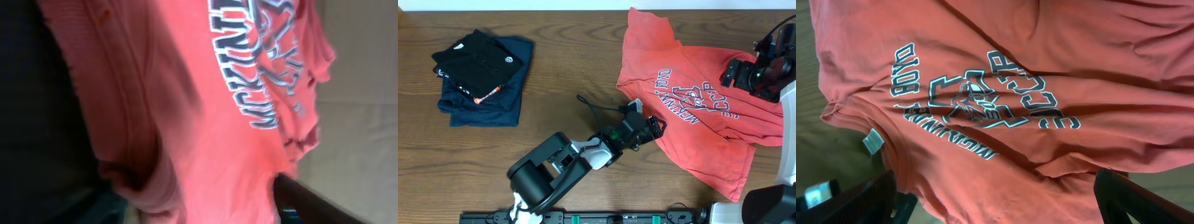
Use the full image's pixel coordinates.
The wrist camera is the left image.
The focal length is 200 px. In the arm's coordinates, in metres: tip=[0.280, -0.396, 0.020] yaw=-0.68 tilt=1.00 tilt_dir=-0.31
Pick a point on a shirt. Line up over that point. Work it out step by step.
Shirt: at (205, 125)
Spot straight below the gripper: (172, 174)
Error right in the picture ≈ 0.047 m
Error up in the picture ≈ 0.016 m
Picture right, in the arm's axes = (cos(yaw), sin(yaw)) = (cos(-0.68), sin(-0.68)) = (0.778, -0.629)
Picture up, in the arm's axes = (-sin(yaw), cos(yaw)) = (0.629, 0.778)
Move = error right × picture right + error up × picture up = 0.047 × (0.778, -0.629) + 0.016 × (0.629, 0.778) = (0.047, -0.017) m
New position = tip + move = (0.280, -0.396) + (0.047, -0.017) = (0.327, -0.413) m
Length of the move = √(0.047² + (-0.017)²) = 0.050 m
Lined up already (within 0.02 m)? 0.050 ≥ 0.02, so no
